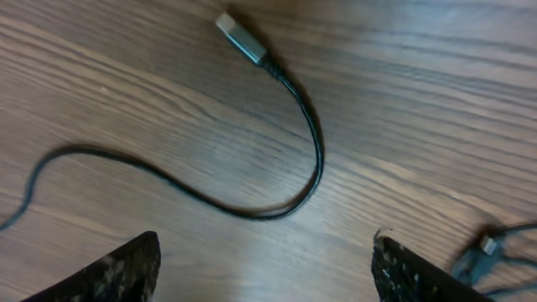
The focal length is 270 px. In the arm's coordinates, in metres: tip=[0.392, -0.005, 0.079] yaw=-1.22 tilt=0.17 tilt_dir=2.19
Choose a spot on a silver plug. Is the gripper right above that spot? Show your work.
Silver plug: at (241, 39)
Going straight down, the gripper lands at: (291, 140)
Error right in the image ≈ -0.027 m
Error up in the image ≈ 0.059 m
Image right, in the arm's axes = (cos(yaw), sin(yaw)) = (cos(-1.22), sin(-1.22)) = (0.344, -0.939)
Image up, in the arm's axes = (-sin(yaw), cos(yaw)) = (0.939, 0.344)
Move = error right × image right + error up × image up = -0.027 × (0.344, -0.939) + 0.059 × (0.939, 0.344) = (0.046, 0.046) m
New position = tip + move = (0.392, -0.005) + (0.046, 0.046) = (0.438, 0.041) m
Length of the move = √(0.046² + 0.046²) = 0.065 m
Lined up (within 0.02 m)? 0.065 ≥ 0.02, so no
